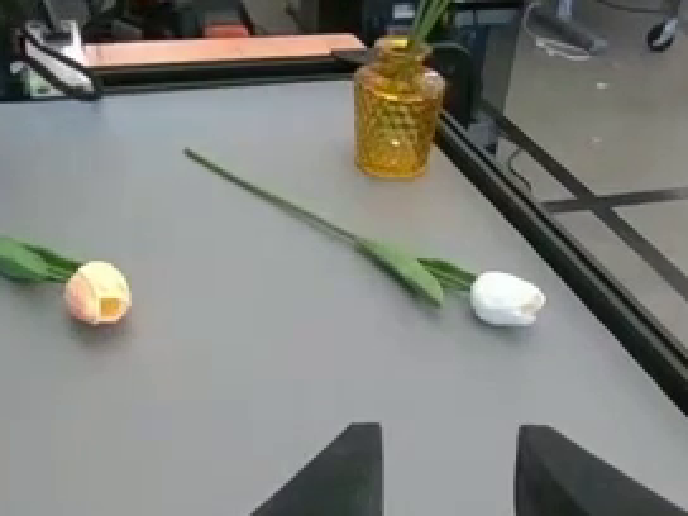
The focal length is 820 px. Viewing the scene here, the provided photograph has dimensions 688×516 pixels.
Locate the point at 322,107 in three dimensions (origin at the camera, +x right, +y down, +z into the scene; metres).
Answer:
(-0.019, -0.139, 0.768)

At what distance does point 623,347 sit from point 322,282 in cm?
19.5

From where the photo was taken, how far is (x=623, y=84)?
327.2 cm

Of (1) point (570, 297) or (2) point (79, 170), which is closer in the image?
(1) point (570, 297)

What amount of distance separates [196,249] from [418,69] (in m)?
0.23

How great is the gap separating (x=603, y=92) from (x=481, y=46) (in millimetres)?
967

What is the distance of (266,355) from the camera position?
1.539 ft

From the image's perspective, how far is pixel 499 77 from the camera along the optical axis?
2537 mm

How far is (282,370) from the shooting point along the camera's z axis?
459mm

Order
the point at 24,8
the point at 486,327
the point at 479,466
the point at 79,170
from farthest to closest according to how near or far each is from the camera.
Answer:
the point at 24,8
the point at 79,170
the point at 486,327
the point at 479,466

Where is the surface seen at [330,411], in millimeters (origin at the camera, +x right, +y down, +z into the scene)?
(-7, 83, 434)

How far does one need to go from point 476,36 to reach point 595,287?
1.99 meters

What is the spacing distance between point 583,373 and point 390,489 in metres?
0.15

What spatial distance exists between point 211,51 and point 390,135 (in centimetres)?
26.2

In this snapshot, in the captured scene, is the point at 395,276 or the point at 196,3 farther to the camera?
the point at 196,3

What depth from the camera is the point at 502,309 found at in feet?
1.62

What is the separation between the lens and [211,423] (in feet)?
1.38

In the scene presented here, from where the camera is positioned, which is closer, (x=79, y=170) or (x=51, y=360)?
(x=51, y=360)

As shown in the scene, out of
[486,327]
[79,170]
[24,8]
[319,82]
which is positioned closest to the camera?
[486,327]

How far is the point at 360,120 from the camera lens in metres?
0.66

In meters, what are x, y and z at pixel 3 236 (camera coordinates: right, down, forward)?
(-0.215, -0.013, 0.526)

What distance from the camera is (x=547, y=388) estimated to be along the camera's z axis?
1.509ft

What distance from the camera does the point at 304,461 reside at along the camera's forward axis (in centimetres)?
40.4
